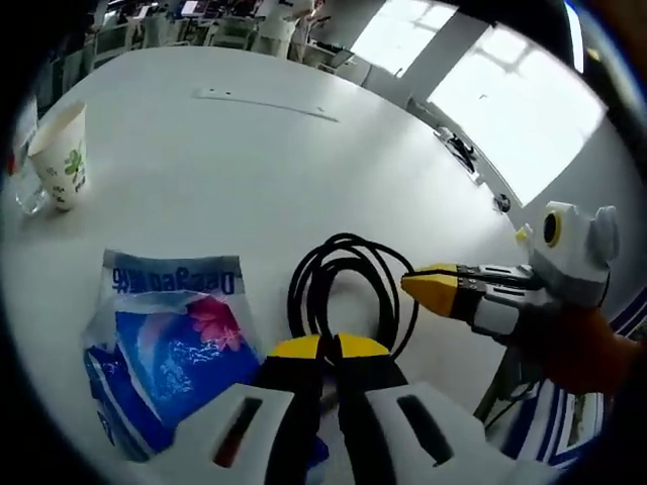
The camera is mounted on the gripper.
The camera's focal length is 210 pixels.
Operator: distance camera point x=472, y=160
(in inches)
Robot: about 48.1 inches
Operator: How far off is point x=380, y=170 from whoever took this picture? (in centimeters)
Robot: about 34.8 centimeters
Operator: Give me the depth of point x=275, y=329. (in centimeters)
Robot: about 13.6 centimeters
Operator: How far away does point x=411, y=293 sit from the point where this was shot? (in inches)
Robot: about 5.9 inches
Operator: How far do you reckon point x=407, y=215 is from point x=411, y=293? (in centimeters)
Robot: about 18.4 centimeters
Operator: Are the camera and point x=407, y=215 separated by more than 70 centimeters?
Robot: no
